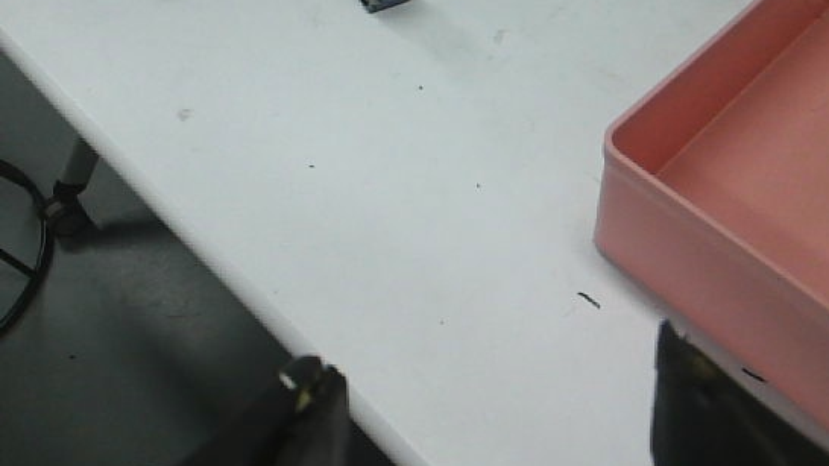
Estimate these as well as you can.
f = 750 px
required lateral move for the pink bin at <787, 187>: right
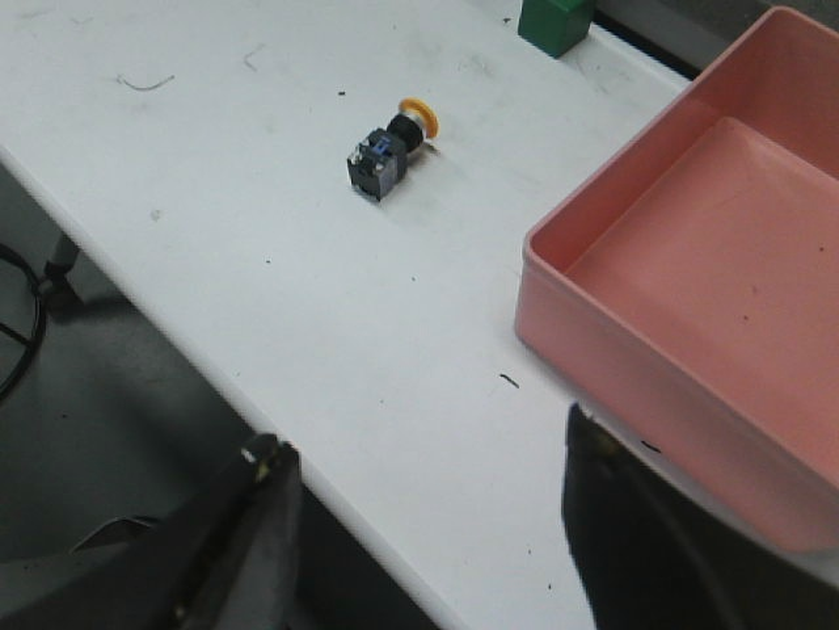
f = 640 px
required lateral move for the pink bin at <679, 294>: right
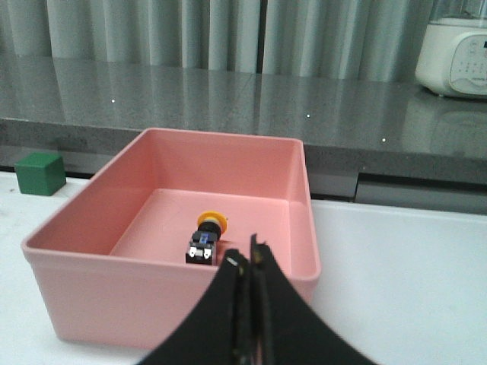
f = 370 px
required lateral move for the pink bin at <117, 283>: left
